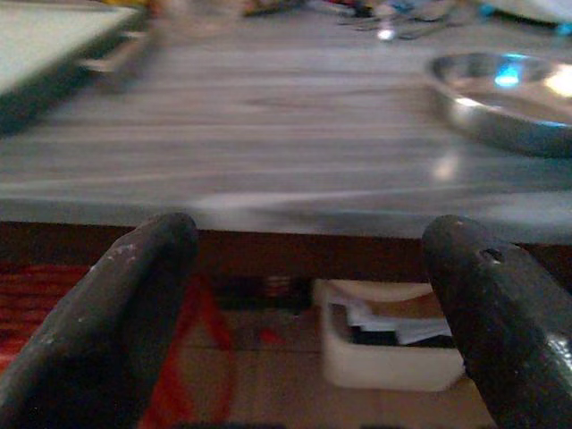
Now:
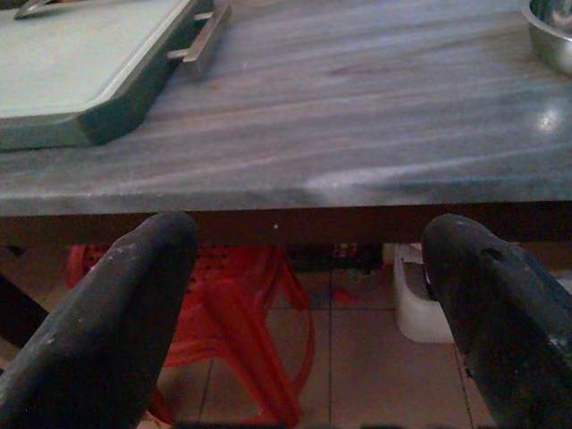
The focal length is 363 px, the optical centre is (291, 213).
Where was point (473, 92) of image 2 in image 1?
[376, 133]
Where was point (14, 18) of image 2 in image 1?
out of view
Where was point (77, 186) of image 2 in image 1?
out of view
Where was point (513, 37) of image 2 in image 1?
[418, 91]
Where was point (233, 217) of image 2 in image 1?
hidden
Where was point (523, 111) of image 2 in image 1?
[417, 154]
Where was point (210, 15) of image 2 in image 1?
[140, 35]
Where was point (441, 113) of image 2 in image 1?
[344, 149]
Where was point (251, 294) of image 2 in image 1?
hidden
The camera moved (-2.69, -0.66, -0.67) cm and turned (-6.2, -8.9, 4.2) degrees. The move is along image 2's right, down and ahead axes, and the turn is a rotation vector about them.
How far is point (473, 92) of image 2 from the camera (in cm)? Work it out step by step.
In image 1: (376, 133)
Lens distortion: small
With the camera's turn undone = (376, 133) rotated by (6.2, 8.9, -4.2) degrees = (434, 77)
Disparity in x = 434 - 473 = -39 px
Pixels from centre = 434 - 291 = 143 px
Depth = (focal length × move right - pixels from centre × move ahead) / disparity = (363 × (-2.69) - 143 × (-0.67)) / (-39) = (-976.47 - (-95.81)) / (-39) = -880.66 / (-39) = 22.6 cm
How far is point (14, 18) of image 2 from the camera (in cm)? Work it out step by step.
In image 1: out of view, so can't triangulate
Depth by eye ≈ 40.0 cm
